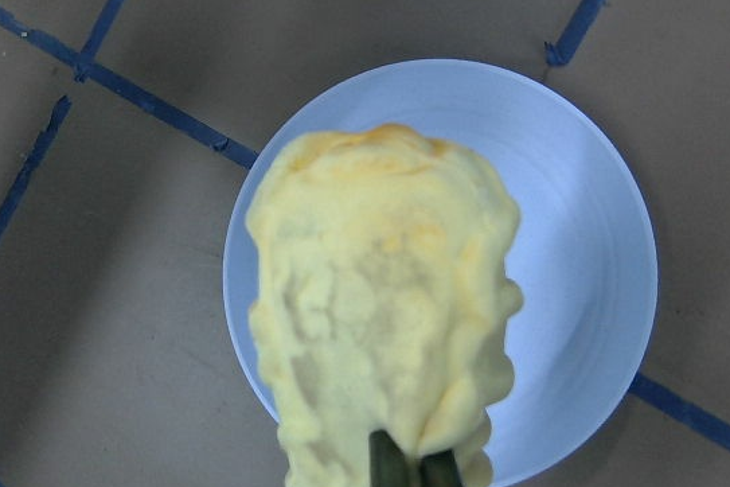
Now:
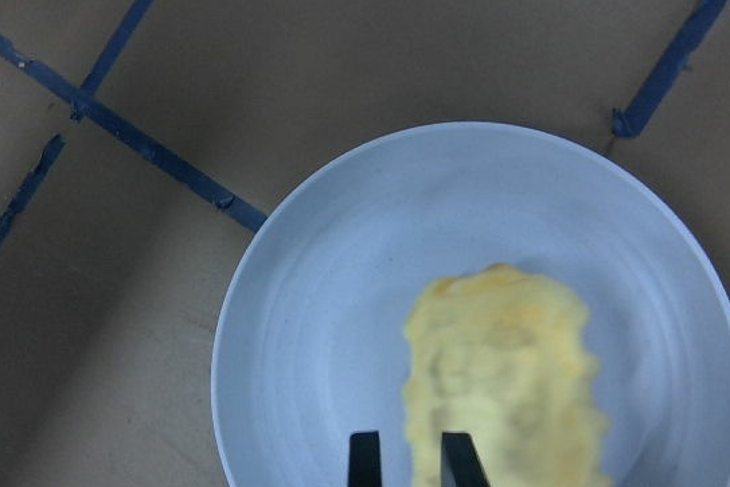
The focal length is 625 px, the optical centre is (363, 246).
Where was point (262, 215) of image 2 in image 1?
[255, 153]
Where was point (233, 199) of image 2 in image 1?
[227, 142]
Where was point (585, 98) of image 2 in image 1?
[523, 35]
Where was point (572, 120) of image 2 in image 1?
[512, 54]
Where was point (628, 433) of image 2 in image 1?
[568, 307]
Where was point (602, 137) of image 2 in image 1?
[538, 67]
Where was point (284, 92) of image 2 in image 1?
[265, 44]
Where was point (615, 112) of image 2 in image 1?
[547, 45]
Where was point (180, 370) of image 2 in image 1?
[193, 291]
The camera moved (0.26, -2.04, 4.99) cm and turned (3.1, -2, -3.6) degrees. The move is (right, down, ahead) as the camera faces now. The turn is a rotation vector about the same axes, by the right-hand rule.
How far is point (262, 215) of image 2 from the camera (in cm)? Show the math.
In image 1: (255, 153)
Lens distortion: small
Without the rotation = (255, 153) rotated by (-3.1, 2, 3.6) degrees = (283, 182)
Disparity in y = 182 - 215 = -33 px
Pixels from centre = 182 - 246 = -64 px
Depth = (focal length * move down - pixels from centre * move ahead) / disparity = (625 * (-2.04) - (-64) * 4.99) / (-33) = (-1275 - (-319.36)) / (-33) = -955.64 / (-33) = 29.0 cm
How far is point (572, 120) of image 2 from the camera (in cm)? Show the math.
In image 1: (512, 54)
Lens distortion: small
Without the rotation = (512, 54) rotated by (-3.1, 2, 3.6) degrees = (544, 99)
Disparity in x = 544 - 572 = -28 px
Pixels from centre = 544 - 363 = 181 px
Depth = (focal length * move right - pixels from centre * move ahead) / disparity = (625 * 0.26 - 181 * 4.99) / (-28) = (162.5 - 903.19) / (-28) = -740.69 / (-28) = 26.5 cm
